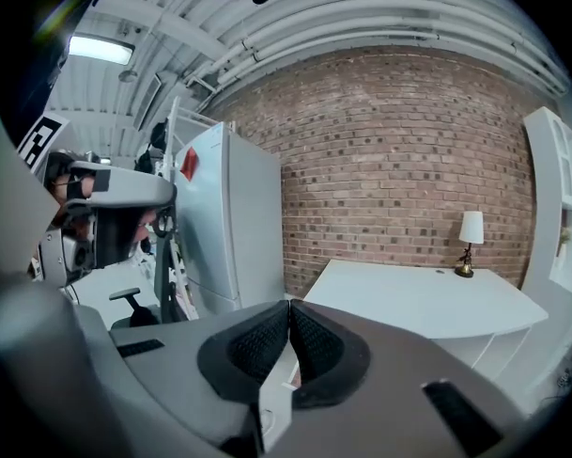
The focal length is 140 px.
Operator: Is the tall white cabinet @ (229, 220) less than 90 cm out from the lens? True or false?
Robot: True.
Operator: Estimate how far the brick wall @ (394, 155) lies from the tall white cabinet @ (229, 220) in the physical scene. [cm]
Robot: 103.1
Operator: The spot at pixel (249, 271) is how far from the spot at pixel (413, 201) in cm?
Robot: 107.9
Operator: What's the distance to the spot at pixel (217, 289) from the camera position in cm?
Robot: 69.3
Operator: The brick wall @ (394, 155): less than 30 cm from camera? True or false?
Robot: False.
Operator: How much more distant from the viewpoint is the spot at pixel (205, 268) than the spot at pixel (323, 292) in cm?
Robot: 10.8
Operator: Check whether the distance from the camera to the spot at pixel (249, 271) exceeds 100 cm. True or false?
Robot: False.
